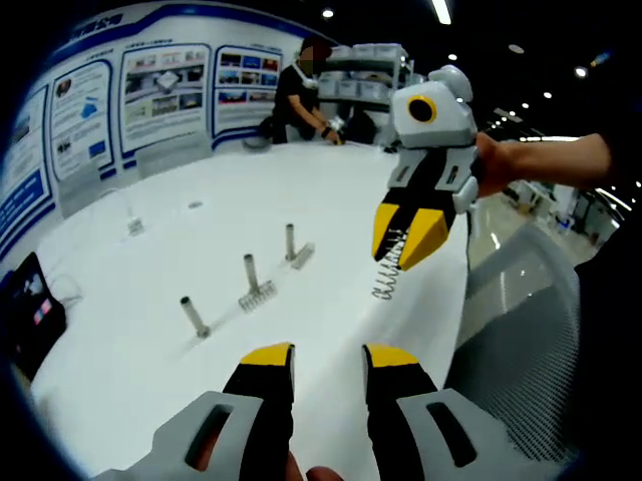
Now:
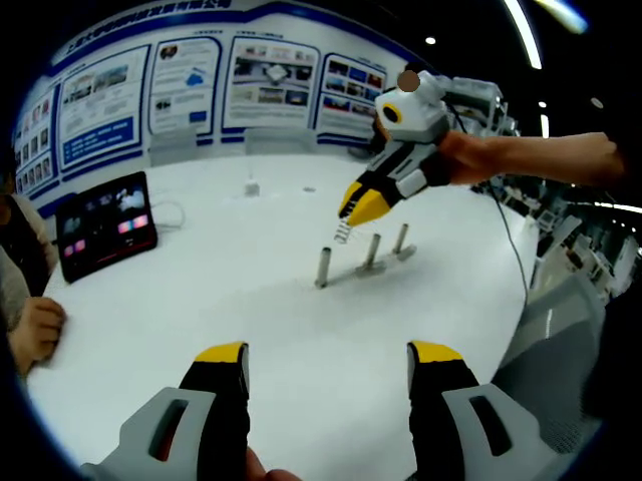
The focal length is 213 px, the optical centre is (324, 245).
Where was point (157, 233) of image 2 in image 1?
[65, 310]
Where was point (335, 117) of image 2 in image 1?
[232, 111]
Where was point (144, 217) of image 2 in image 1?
[47, 301]
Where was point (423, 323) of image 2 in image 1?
[334, 349]
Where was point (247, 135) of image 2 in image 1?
[139, 158]
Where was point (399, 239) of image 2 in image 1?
[289, 243]
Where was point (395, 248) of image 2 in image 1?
[288, 253]
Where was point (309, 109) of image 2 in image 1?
[205, 109]
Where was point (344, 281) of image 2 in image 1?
[228, 320]
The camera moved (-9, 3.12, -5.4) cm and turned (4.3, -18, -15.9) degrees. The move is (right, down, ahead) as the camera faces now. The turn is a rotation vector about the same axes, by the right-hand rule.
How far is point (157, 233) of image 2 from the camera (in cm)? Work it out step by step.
In image 1: (65, 310)
Lens distortion: too large to triangulate
Depth ≈ 31.6 cm
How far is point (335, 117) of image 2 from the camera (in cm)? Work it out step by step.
In image 1: (232, 111)
Lens distortion: too large to triangulate
Depth ≈ 219.4 cm
